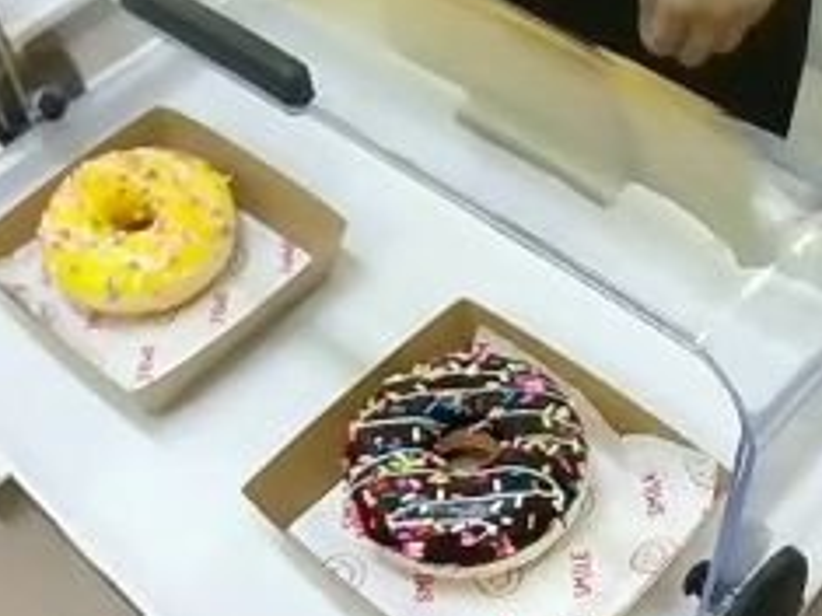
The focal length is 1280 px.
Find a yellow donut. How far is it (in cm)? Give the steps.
Location: (138, 232)
Edges: (40, 231), (236, 231)
Apparent size = 236 − 40 = 196 px
Physical size ≈ 9.2 cm
Depth = focal length × physical size ÷ apparent size = 1280 × 9.2 ÷ 196 = 60.1 cm
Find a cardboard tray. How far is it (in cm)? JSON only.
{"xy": [271, 197], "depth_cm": 59.6}
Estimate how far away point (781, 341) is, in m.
0.347
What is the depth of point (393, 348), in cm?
55.1
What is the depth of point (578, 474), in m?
0.470
